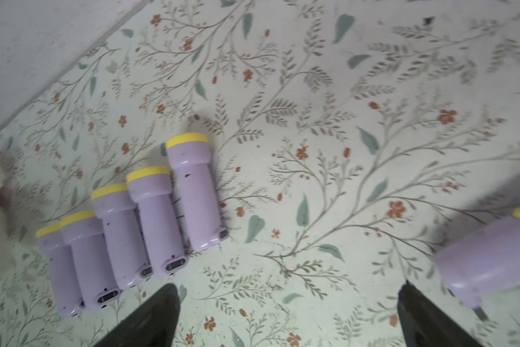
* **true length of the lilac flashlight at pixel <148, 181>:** 4.7in.
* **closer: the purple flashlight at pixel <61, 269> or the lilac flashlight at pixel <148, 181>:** The lilac flashlight.
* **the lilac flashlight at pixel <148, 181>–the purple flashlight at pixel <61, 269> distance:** 7.7in.
